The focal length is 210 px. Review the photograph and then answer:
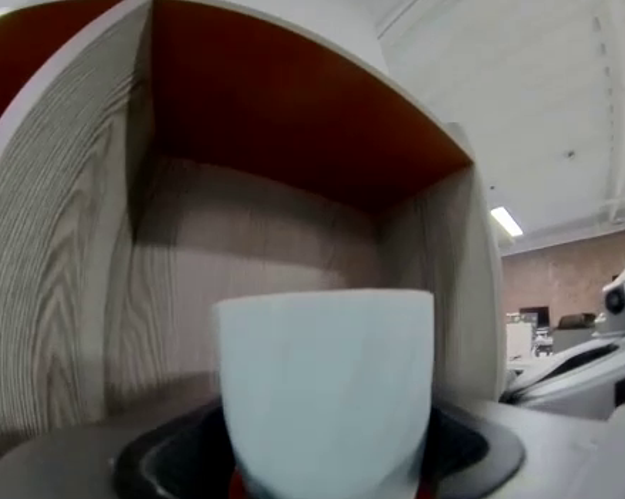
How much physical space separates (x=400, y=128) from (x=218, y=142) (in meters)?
0.139

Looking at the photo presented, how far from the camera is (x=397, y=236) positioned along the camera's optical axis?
9.19 inches

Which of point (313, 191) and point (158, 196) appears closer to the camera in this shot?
point (158, 196)

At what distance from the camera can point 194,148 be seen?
6.54 inches

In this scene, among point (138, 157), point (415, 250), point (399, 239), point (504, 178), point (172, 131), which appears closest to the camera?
point (138, 157)

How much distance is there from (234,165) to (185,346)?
0.158 metres

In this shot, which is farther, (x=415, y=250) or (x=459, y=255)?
(x=415, y=250)

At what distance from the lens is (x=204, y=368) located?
0.133m

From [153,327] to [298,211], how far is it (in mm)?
160

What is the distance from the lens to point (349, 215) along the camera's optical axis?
0.247 metres

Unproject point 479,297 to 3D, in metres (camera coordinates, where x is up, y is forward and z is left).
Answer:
(-0.033, 0.140, -0.131)

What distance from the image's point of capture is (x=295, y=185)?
220 mm

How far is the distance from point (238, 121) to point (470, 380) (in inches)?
10.43

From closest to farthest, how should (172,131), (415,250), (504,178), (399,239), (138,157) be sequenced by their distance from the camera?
(138,157), (172,131), (415,250), (399,239), (504,178)

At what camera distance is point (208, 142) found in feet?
0.533

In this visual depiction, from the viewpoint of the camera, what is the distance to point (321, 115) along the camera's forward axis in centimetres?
14.3

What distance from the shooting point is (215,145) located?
0.166m

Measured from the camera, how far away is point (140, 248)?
0.137m

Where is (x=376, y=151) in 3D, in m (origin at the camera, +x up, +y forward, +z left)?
(0.082, 0.171, -0.052)

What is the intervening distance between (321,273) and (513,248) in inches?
209.99

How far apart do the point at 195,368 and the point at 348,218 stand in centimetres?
20.9

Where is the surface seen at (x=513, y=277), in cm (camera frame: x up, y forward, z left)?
(-39.9, 341.0, -411.5)

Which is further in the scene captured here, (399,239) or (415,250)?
(399,239)
